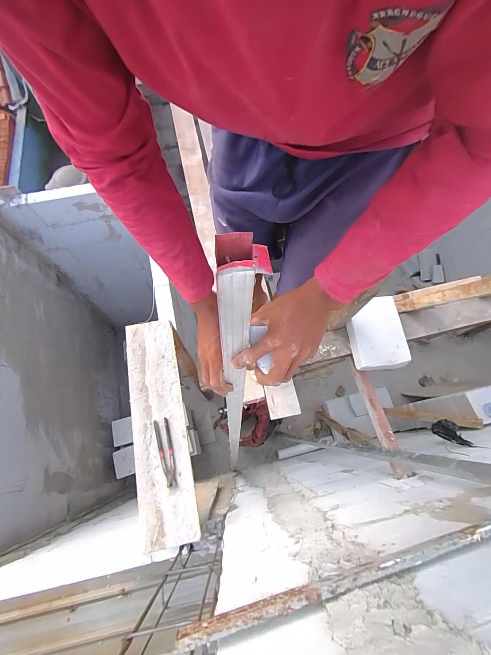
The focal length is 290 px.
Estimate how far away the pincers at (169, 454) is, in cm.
98.3
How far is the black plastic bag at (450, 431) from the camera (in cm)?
143.2
